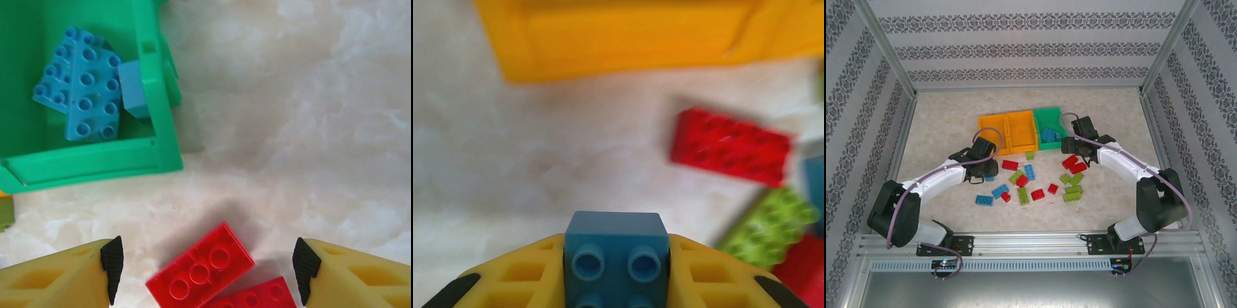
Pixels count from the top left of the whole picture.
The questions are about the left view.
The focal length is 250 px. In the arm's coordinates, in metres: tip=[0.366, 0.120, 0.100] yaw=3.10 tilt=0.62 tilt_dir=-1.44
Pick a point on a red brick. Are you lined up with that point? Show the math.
Red brick: pixel (200, 269)
Going straight down, the gripper lands at: (219, 229)
Error right in the image ≈ -0.012 m
Error up in the image ≈ -0.025 m
Image right, in the arm's axes = (cos(yaw), sin(yaw)) = (cos(3.10), sin(3.10)) = (-0.999, 0.042)
Image up, in the arm's axes = (-sin(yaw), cos(yaw)) = (-0.042, -0.999)
Move = error right × image right + error up × image up = -0.012 × (-0.999, 0.042) + (-0.025) × (-0.042, -0.999) = (0.013, 0.024) m
Target = tip + move = (0.366, 0.120) + (0.013, 0.024) = (0.379, 0.144) m
Length of the move = √(0.013² + 0.024²) = 0.027 m
Lined up (within 0.02 m)? 0.027 ≥ 0.02, so no
